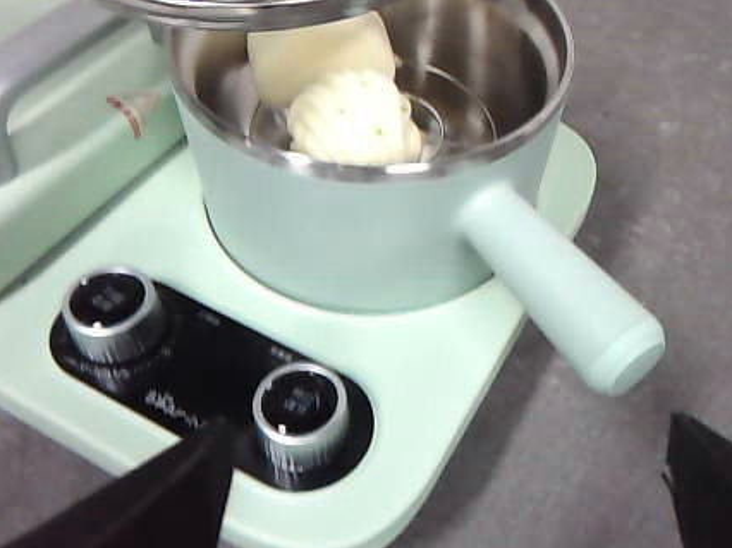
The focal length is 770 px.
Input: Verify: TCP axis passes within 3.2 cm of the buns near <337, 88>. (Y/N)
Output: N.
Input: Given the gripper's current pointing direction, how far ahead of the fingertips is the buns near <337, 88> (centimetres)? Answer in a sentence.
Output: Moving straight along its axis, the tool tip reaches the level of the buns near <337, 88> after 20.9 cm.
